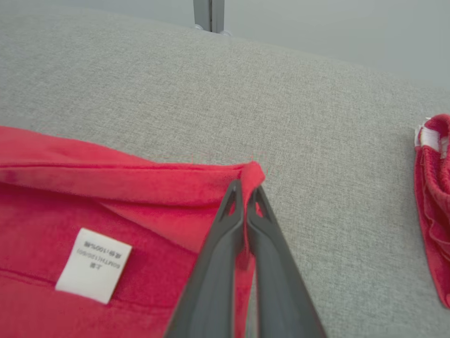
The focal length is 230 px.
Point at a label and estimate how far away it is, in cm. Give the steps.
Location: (92, 272)
Edge pixels: (69, 257), (118, 278)
Apparent size = √((118 - 69)² + (278 - 257)²) = 53 px
True size ≈ 2.6 cm
Depth = focal length × true size / apparent size = 230 × 2.6 / 53 = 11.3 cm
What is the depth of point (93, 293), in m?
0.11
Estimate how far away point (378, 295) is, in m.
0.13
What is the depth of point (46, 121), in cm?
17.8
